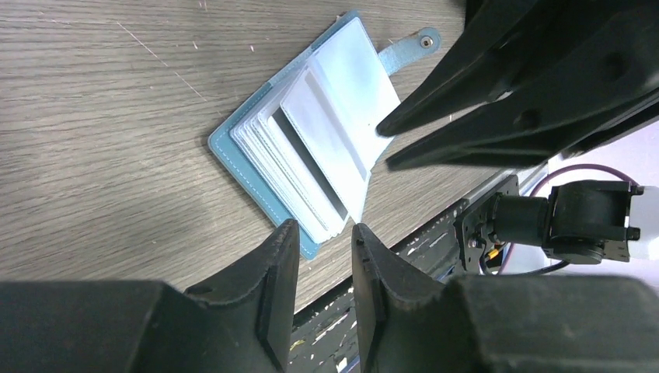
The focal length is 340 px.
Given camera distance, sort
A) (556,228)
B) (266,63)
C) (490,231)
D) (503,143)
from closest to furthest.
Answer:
(503,143) < (266,63) < (556,228) < (490,231)

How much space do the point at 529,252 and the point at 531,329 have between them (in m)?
0.563

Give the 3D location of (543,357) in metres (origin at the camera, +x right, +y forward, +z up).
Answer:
(0.019, 0.030, -0.015)

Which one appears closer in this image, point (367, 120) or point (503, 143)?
point (503, 143)

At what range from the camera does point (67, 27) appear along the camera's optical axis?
0.449 feet

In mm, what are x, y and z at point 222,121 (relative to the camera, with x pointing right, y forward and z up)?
(-59, 186, 37)

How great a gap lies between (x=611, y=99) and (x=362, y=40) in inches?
7.01

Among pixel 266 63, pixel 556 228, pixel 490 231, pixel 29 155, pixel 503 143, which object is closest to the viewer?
pixel 29 155

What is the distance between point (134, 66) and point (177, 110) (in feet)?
0.086

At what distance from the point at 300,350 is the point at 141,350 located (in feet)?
0.732

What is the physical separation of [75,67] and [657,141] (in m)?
0.766

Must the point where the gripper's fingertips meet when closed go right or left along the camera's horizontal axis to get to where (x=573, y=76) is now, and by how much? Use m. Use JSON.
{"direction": "right", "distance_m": 0.081}

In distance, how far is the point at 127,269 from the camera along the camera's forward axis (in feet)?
0.512

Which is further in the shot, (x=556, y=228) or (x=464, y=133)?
(x=556, y=228)

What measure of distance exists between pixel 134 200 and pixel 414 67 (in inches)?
10.36

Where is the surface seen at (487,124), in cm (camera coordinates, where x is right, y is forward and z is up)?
(6.5, 13.8, 2.6)

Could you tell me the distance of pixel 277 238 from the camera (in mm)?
117

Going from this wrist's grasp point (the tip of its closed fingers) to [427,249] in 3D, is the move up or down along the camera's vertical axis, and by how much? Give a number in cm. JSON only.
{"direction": "down", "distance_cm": 4.5}

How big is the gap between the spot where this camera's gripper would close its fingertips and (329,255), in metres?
0.104

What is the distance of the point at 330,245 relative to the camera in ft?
0.818

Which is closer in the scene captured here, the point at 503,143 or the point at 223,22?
the point at 503,143

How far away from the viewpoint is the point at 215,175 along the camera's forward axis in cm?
18.4

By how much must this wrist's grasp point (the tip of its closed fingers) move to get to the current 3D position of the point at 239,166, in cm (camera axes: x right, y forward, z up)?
(-4.6, 3.4, 3.0)

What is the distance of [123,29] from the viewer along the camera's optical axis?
0.494 ft

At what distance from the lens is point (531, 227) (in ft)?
1.298

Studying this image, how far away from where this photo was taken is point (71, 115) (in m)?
0.139

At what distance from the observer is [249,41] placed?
19.5 centimetres
